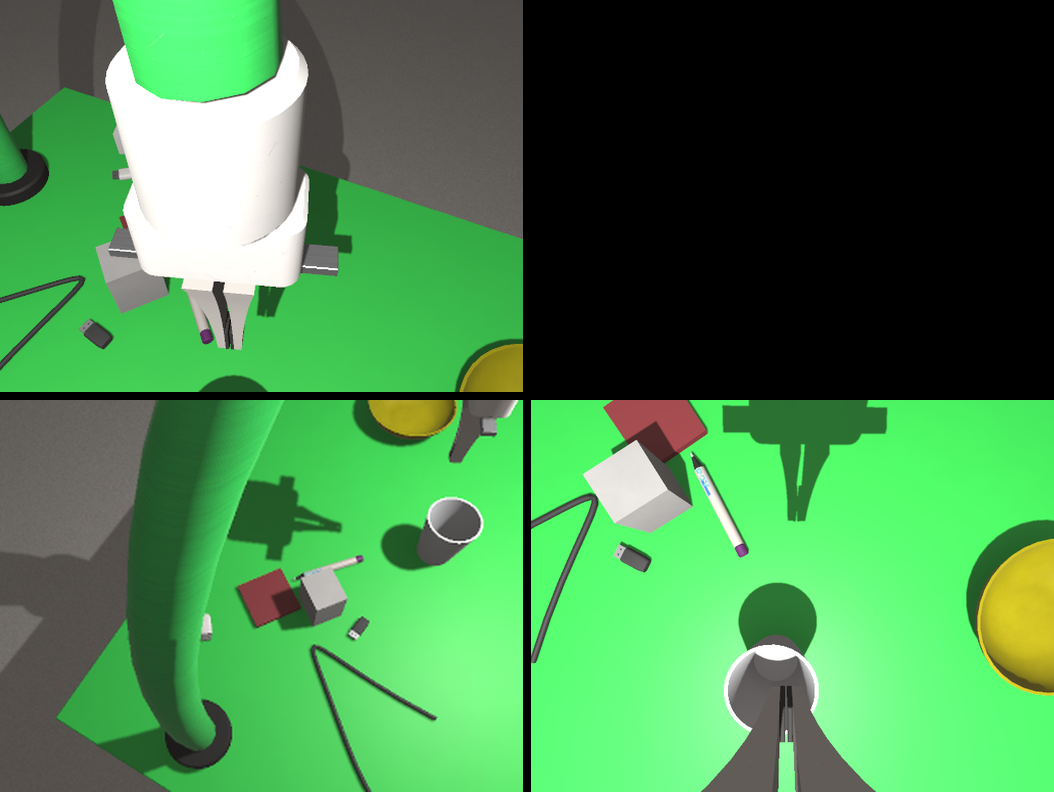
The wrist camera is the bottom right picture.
The lateral offset of the tile located at column 657, row 425 from the gripper fingertips is 5 inches left.
The sideways and vertical offset from the gripper's axis to the block located at column 637, row 489 is 5 inches left and 5 inches up.
Seen from the wrist camera, the plug located at column 632, row 558 is offset from the fingertips by 6 inches left.
I need to move sideways to line up with the bowl located at column 1020, row 618, and the move is 10 inches right.
You point straight at the marker located at column 719, row 508 after moving 3 inches left and 5 inches up.
The gap between the jaw tips and the cup located at column 766, row 674 is about 8 inches.
